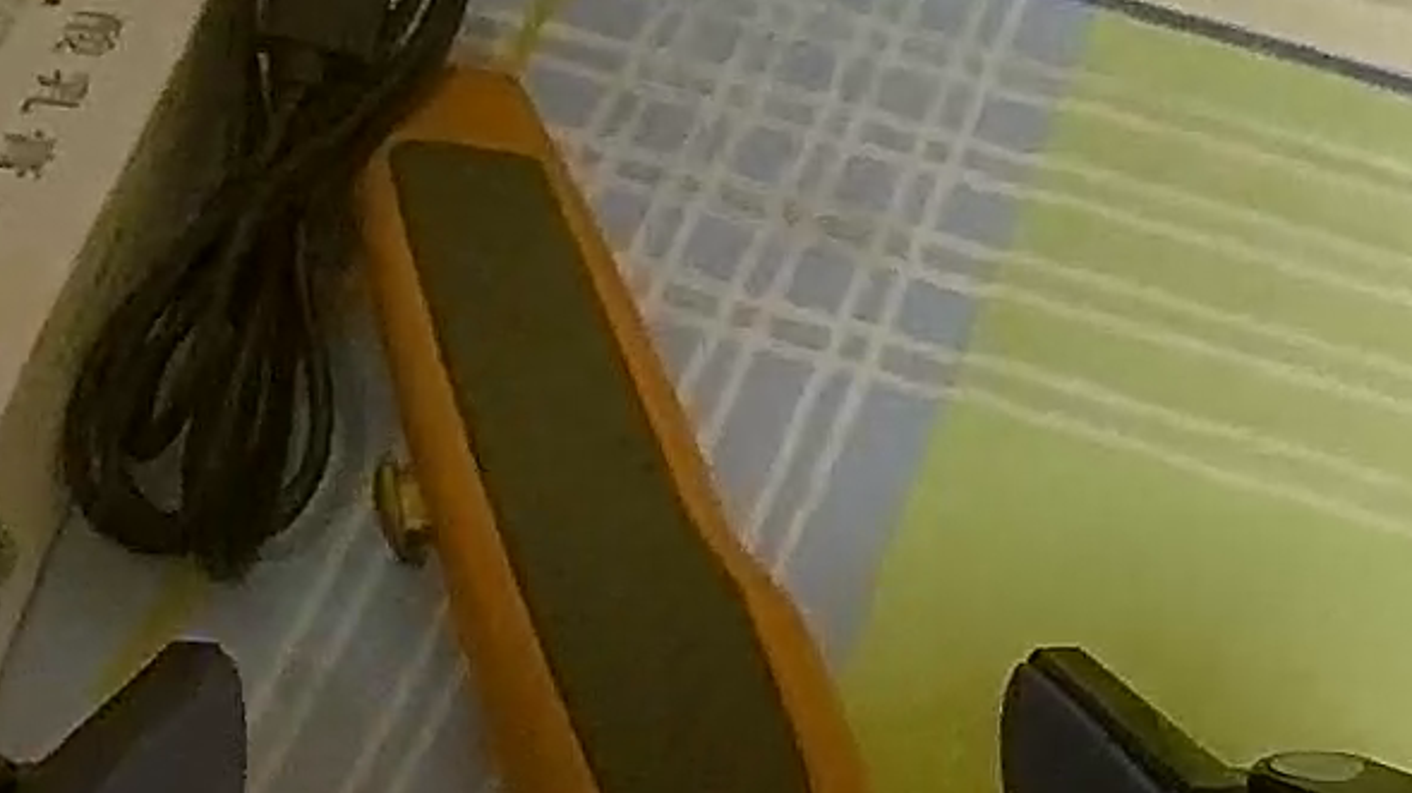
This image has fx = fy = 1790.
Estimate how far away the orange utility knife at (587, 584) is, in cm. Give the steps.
Actual span ≈ 3.1 cm
Edges: (458, 640), (731, 523)
Span in the image = √((731 − 458)² + (640 − 523)²) = 297 px
Distance = focal length × actual span / span in the image = 1790 × 3.1 / 297 = 18.7 cm
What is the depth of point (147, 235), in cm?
22.0
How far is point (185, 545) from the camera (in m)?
0.195
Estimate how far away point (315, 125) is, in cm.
22.2
